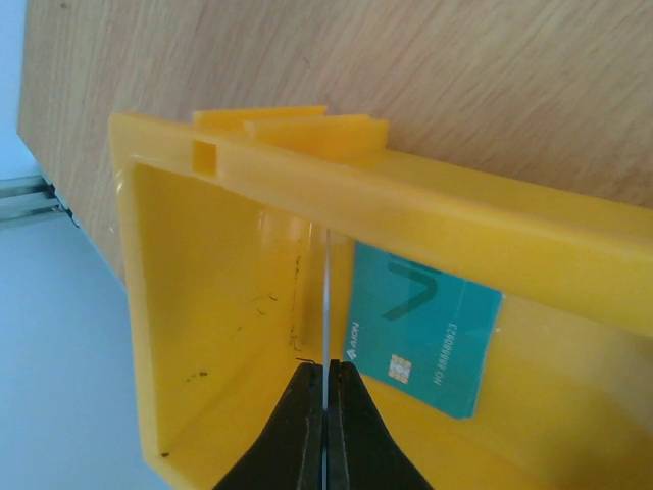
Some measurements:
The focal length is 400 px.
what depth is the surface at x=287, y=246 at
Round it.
6 inches
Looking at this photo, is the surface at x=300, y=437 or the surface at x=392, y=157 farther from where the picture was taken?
The surface at x=392, y=157
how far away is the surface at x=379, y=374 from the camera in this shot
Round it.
7 inches
